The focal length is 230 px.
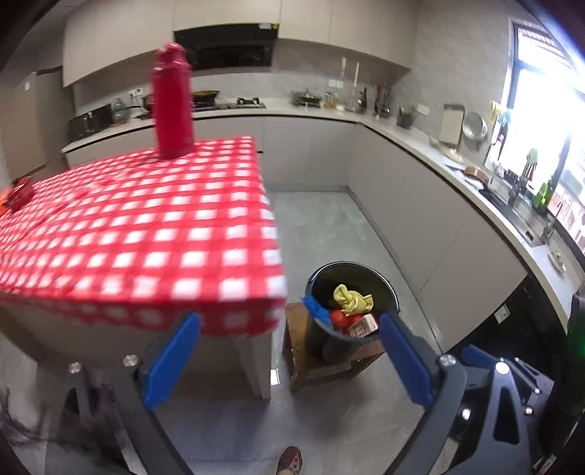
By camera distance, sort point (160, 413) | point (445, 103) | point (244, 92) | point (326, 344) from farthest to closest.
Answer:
point (244, 92)
point (445, 103)
point (160, 413)
point (326, 344)

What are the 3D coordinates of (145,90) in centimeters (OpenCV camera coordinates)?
(-147.5, -153.7, 157.9)

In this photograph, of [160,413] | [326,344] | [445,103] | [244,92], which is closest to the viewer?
[326,344]

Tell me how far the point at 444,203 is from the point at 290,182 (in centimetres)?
142.5

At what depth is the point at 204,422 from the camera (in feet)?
2.279

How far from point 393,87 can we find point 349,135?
37.89 inches

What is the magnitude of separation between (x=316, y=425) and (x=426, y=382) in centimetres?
104.0

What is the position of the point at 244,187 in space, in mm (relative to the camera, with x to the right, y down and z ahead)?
(-103, -108, 469)

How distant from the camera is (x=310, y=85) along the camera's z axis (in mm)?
1954

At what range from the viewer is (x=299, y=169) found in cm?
205.0

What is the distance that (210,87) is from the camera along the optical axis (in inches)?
69.97

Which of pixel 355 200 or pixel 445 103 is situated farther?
pixel 355 200

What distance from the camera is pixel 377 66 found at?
1.841 meters

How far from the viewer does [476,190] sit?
852 millimetres

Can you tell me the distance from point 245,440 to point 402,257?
1467mm

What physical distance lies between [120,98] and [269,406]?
2.924 metres

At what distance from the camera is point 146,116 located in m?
1.523

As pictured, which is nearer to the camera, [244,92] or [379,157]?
[379,157]

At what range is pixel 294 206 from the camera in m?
2.018

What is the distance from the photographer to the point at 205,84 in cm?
174.1

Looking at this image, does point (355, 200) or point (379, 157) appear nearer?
point (379, 157)

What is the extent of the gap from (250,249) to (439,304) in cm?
126.3

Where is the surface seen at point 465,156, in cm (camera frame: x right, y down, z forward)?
(132.1, -64.2, 126.8)
